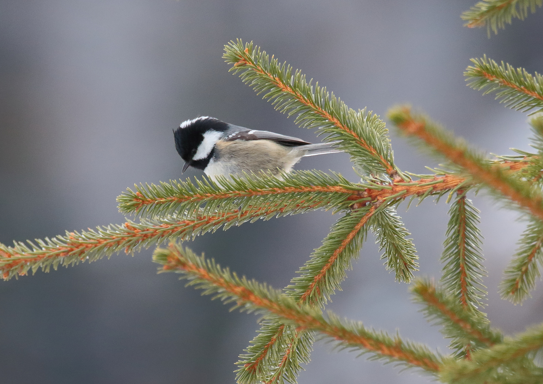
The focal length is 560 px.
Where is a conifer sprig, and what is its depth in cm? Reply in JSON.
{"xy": [292, 309], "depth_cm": 30.0}
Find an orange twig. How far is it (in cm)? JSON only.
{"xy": [297, 314], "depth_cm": 30.0}
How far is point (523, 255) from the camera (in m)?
0.37
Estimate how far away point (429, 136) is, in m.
0.27
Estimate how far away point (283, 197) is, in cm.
38.6
